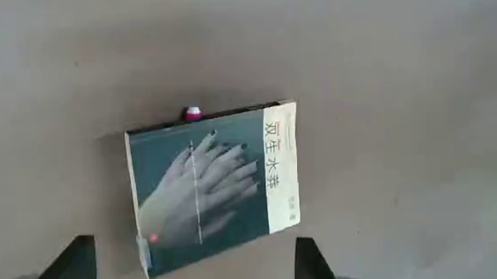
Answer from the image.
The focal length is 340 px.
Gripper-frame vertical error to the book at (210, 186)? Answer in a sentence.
In the end effector's frame, the vertical correction needed to align with the book at (210, 186) is 4.0 centimetres down.
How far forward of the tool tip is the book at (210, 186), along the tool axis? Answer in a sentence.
The approach depth from the fingertips to the book at (210, 186) is about 22.2 centimetres.
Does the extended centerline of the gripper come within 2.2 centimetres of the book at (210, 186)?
nope
